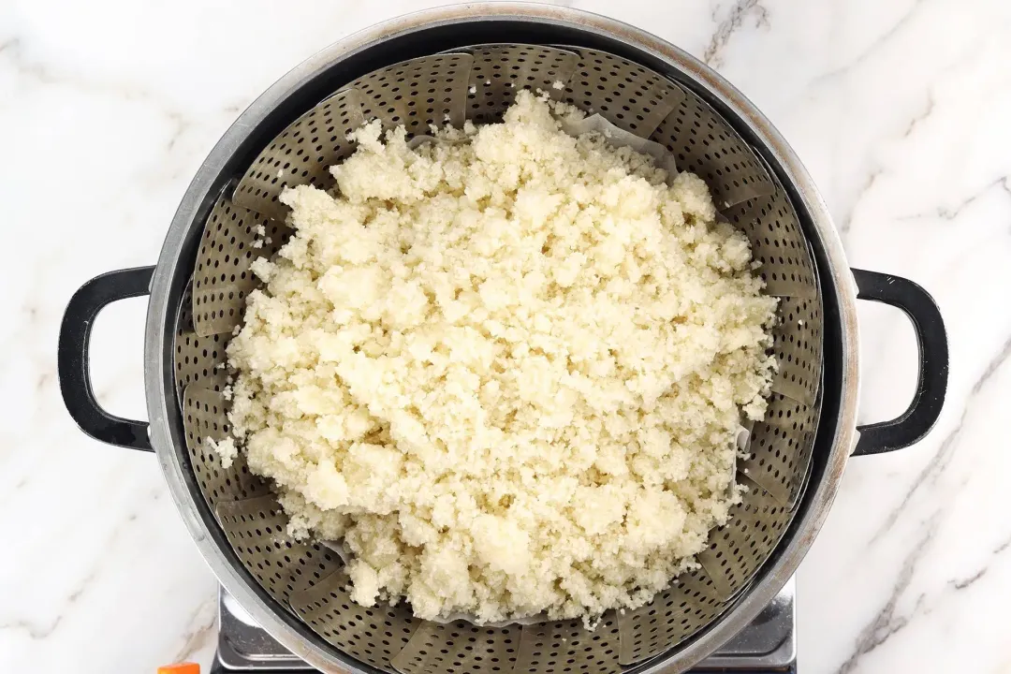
the riced cauliflower est. width: 222 millimetres
the black pot handle at [930, 361] span: 67 millimetres
the pot's left handle at [80, 364] tip-to-tip length: 66 millimetres
est. distance the riced cauliflower at [504, 370] to the pot's left handle at [80, 364]: 171 millimetres
the black pot handle at [930, 361] depth: 456 millimetres
